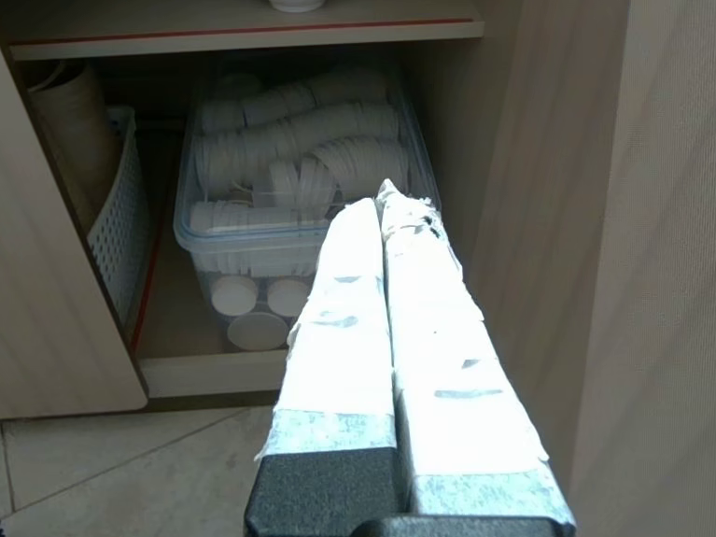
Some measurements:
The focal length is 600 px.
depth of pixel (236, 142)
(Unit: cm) Depth: 80.1 cm.
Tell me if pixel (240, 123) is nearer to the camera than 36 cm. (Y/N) N
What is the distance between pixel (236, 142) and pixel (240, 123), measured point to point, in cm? It comes to 4.4 cm.
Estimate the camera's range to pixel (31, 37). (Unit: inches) Depth: 21.5 in.
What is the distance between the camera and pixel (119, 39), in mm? Close to 548 mm.
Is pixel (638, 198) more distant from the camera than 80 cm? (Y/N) N
